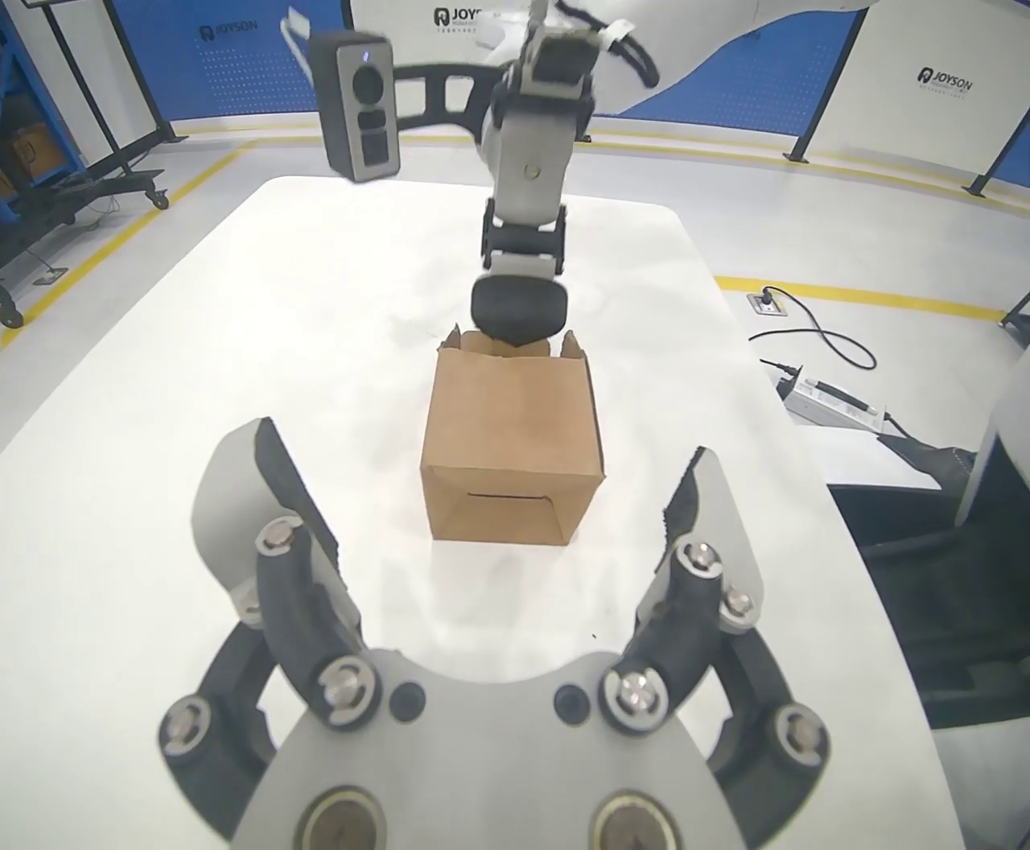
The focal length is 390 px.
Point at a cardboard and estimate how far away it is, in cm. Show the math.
Location: (512, 459)
Opposite edges: (425, 432), (600, 440)
Apparent span = √((600 − 425)² + (440 − 432)²) = 175 px
Actual span ≈ 8.1 cm
Distance = focal length × actual span ÷ apparent span = 390 × 8.1 ÷ 175 = 18.1 cm
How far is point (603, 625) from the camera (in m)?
0.202
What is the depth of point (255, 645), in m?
0.075
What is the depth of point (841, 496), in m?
0.534
